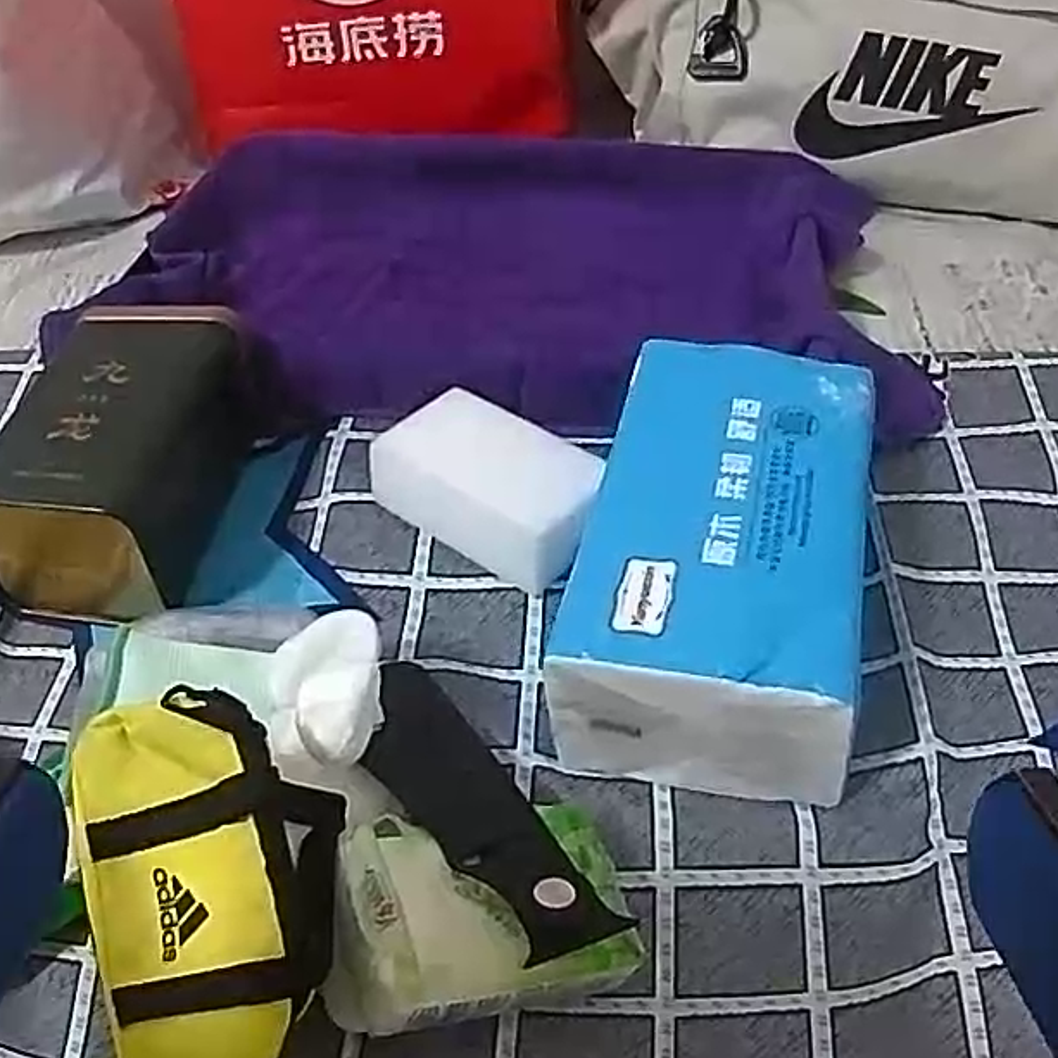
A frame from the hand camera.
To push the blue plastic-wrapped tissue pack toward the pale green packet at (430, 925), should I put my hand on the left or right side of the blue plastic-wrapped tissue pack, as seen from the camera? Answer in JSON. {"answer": "right"}
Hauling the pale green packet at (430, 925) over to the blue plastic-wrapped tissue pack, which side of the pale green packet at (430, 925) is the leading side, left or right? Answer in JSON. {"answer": "right"}
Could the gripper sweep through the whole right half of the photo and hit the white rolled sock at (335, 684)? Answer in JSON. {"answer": "no"}
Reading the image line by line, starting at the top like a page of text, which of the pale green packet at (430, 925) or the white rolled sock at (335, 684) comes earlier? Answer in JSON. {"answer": "the white rolled sock"}
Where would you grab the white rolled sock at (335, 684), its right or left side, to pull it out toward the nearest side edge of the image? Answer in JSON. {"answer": "left"}
